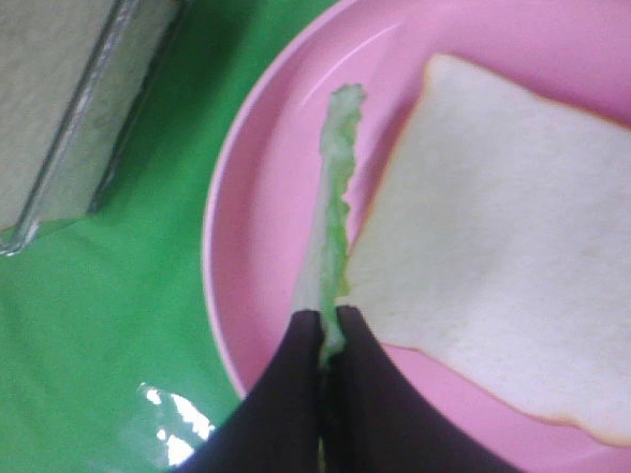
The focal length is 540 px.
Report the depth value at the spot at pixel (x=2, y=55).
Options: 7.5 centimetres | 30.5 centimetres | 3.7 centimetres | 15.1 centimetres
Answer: 15.1 centimetres
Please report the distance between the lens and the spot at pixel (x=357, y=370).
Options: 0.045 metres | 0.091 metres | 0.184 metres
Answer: 0.091 metres
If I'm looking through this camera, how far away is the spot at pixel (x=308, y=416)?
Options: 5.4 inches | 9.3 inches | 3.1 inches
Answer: 3.1 inches
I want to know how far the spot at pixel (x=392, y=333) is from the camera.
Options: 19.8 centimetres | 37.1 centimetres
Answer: 19.8 centimetres
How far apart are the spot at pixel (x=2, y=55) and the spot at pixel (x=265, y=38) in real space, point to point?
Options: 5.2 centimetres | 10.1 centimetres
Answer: 10.1 centimetres
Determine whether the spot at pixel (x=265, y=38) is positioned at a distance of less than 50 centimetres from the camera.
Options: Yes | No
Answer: Yes
